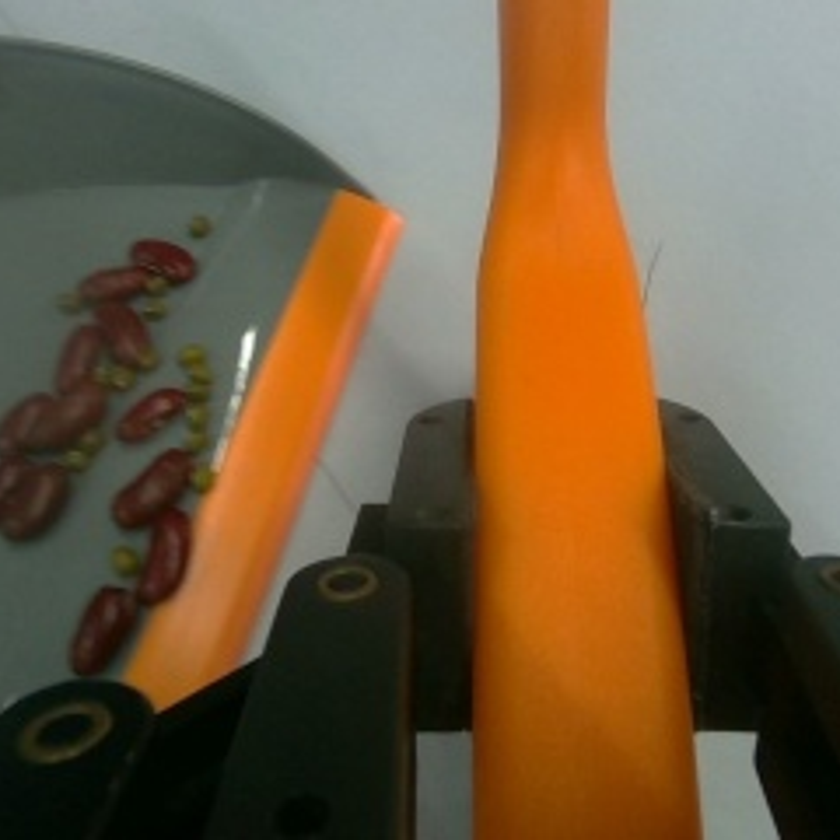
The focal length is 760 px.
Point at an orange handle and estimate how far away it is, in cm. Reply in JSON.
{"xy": [582, 726], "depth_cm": 7.2}
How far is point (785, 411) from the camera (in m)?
0.171
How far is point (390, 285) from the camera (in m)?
0.180
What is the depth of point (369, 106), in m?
0.204
